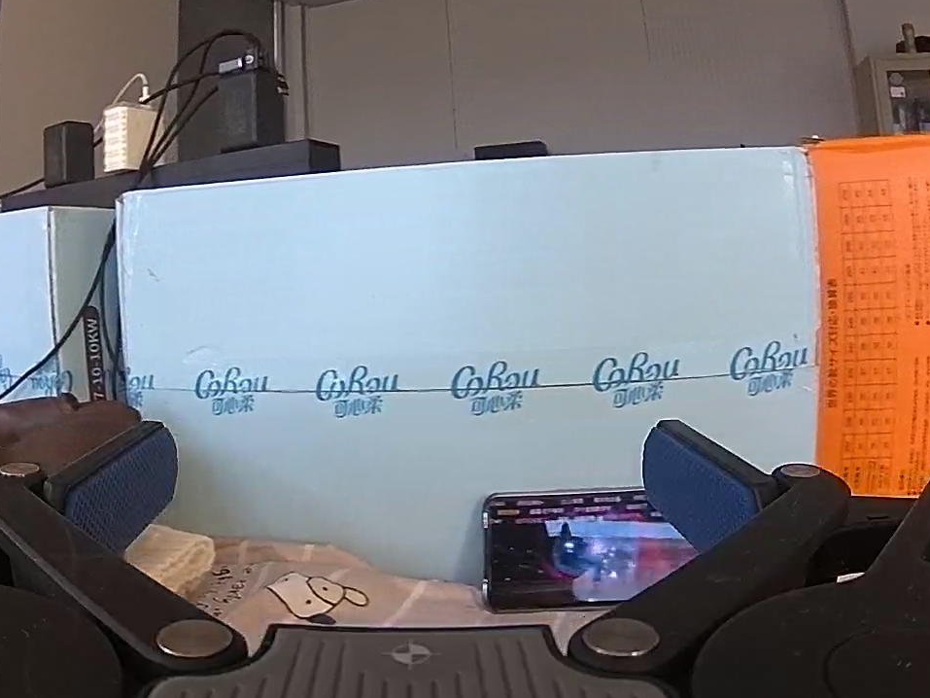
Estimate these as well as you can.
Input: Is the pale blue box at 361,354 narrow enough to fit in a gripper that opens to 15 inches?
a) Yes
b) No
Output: a
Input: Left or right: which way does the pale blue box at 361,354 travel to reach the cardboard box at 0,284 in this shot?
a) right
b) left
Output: b
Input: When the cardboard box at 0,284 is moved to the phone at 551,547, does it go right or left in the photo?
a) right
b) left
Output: a
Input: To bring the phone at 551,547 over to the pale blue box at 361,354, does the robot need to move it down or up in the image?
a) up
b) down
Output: a
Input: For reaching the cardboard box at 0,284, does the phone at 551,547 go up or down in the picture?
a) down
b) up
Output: b
